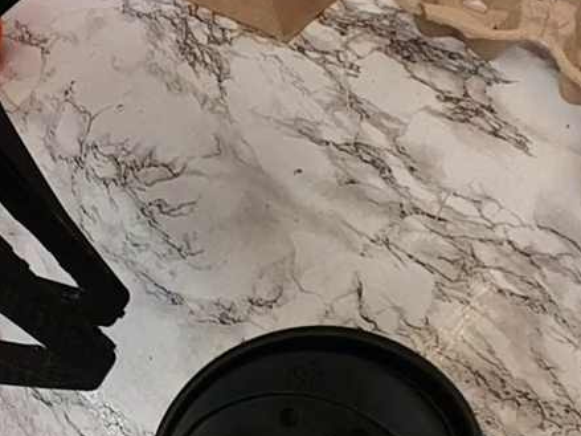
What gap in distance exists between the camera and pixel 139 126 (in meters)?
0.299

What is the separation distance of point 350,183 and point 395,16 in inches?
5.78

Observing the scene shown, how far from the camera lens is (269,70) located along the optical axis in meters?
0.303

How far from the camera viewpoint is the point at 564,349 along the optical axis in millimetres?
204

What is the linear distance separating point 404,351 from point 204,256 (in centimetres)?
16.3

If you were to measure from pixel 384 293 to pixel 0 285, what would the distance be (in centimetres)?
18.6

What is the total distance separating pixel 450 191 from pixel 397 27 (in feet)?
0.444

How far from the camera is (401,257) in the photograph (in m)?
0.237

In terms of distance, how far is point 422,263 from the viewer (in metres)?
0.234

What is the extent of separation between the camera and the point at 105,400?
0.222 metres

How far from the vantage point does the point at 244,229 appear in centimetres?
25.5

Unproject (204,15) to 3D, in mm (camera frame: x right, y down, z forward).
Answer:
(-66, -164, 340)

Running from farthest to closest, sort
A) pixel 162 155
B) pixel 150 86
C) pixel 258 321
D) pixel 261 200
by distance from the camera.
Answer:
pixel 150 86 > pixel 162 155 > pixel 261 200 > pixel 258 321

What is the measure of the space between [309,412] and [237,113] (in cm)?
22.8

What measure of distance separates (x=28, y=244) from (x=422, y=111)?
268 mm

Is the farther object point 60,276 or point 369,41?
point 369,41

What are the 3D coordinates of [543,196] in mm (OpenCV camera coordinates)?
(148, -13, 240)

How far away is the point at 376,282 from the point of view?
0.766 feet

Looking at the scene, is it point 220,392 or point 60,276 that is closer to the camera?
point 220,392

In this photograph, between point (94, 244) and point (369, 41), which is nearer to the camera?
point (94, 244)

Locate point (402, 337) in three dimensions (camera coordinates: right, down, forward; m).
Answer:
(0.057, 0.059, 0.219)

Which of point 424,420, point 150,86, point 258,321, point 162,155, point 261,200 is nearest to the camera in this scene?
point 424,420

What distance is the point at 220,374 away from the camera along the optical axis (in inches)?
4.08
